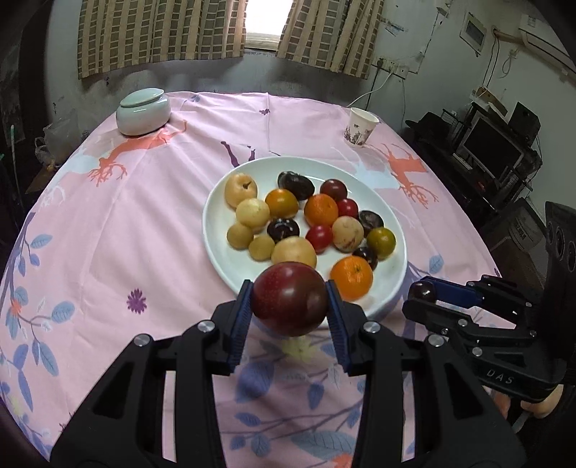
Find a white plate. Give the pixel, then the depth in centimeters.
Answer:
(230, 266), 21.6 centimeters

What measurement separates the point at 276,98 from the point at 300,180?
476 mm

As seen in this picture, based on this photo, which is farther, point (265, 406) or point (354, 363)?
point (265, 406)

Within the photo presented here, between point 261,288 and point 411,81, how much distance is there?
1.486 meters

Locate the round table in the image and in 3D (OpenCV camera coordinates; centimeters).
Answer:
[108,230], at (-23.4, 0.3, 21.7)

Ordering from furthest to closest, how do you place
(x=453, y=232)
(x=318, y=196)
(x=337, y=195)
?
1. (x=453, y=232)
2. (x=337, y=195)
3. (x=318, y=196)

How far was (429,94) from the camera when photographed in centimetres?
101.4

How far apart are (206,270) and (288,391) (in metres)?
0.147

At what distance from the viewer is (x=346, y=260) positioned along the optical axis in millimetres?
215

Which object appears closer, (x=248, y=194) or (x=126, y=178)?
(x=248, y=194)

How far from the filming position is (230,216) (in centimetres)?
26.3

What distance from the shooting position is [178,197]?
0.279 m

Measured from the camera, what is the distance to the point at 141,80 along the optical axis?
756mm

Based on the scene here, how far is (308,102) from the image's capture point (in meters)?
0.619

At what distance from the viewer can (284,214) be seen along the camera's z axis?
26.5 cm

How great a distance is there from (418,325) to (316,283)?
21.1cm

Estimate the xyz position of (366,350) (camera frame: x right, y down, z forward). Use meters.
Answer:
(0.029, 0.044, 0.068)

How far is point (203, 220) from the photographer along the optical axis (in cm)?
22.2

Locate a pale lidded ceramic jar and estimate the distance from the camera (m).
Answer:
(143,111), 0.342 m

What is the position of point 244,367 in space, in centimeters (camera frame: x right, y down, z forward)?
(-3.8, 12.3, 16.6)

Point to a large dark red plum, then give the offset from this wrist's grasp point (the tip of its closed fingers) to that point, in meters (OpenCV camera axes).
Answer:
(289, 302), offset (0.001, -0.003, -0.039)

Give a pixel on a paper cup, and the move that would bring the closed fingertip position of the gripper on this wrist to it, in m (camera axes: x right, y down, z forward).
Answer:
(361, 127), offset (0.165, -0.260, 0.308)
